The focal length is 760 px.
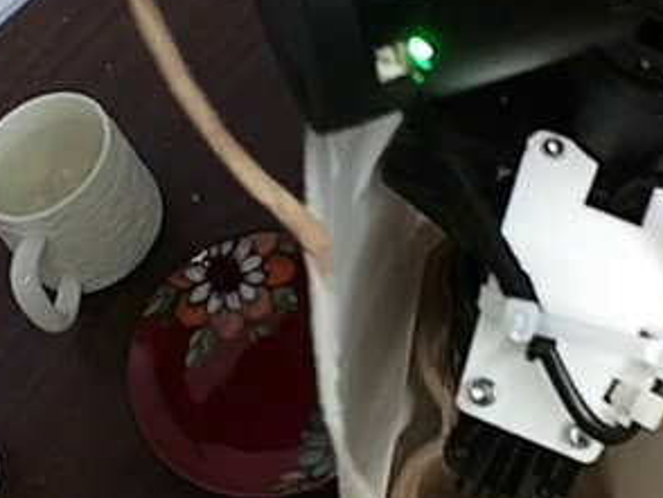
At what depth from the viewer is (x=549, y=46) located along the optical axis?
0.11 m

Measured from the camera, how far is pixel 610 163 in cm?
18.0

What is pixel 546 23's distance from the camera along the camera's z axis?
108 mm

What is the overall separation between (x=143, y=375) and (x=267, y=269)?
94 mm

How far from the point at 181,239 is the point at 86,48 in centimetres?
21.2

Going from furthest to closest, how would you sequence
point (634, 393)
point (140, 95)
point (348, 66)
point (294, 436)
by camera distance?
point (140, 95)
point (294, 436)
point (634, 393)
point (348, 66)

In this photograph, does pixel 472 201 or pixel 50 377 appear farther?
pixel 50 377

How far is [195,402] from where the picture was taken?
0.41 meters

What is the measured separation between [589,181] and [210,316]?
11.47 inches

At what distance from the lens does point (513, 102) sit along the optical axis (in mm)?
201

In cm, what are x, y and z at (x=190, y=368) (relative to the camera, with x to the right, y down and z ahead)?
(-8.0, 6.7, 42.1)

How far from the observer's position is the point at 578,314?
0.17 m

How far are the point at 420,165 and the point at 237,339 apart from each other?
23.3 centimetres

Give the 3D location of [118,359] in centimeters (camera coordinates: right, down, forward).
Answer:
(-12.7, 6.6, 43.8)

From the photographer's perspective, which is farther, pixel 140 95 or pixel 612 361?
pixel 140 95

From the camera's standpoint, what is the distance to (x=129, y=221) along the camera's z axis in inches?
17.31

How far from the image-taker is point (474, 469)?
17.3cm

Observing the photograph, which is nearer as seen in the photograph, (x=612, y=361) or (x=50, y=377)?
(x=612, y=361)

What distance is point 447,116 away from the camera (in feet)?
0.66

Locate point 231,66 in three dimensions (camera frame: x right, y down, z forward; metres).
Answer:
(-0.073, -0.133, 0.539)

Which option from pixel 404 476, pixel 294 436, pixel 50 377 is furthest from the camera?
pixel 50 377
